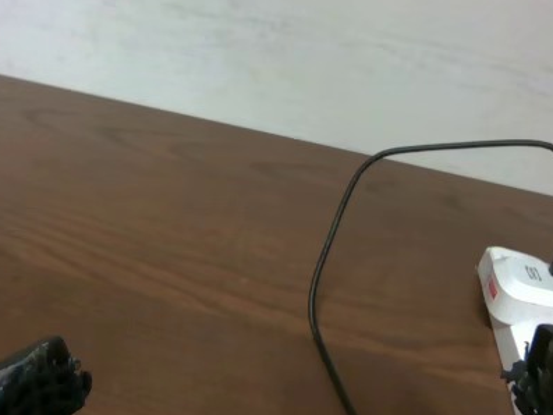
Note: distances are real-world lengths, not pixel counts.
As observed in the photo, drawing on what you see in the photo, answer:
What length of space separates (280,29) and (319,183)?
0.647ft

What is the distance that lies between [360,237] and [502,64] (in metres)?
0.274

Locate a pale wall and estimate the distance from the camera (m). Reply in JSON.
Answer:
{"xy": [407, 45], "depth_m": 0.522}

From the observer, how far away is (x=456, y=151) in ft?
1.869

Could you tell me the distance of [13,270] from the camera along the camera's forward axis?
13.34 inches

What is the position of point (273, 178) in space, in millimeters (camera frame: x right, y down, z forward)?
(-3, -32, 503)

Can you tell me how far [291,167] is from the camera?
532mm

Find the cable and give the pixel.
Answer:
[315, 283]

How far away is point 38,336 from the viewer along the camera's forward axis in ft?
0.961

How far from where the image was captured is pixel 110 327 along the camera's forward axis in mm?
304

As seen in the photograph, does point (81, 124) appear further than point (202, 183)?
Yes

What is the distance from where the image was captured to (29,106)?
1.952 feet

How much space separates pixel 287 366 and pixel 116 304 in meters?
0.129

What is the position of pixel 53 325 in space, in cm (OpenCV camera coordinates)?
(-14.7, 7.8, 30.2)

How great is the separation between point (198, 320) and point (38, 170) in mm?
263

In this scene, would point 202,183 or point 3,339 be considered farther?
point 202,183

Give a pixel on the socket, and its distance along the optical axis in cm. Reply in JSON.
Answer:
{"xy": [534, 288], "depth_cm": 31.4}

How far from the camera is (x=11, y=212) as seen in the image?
1.311ft

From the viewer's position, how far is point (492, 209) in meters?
0.504

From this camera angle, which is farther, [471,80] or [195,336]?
[471,80]
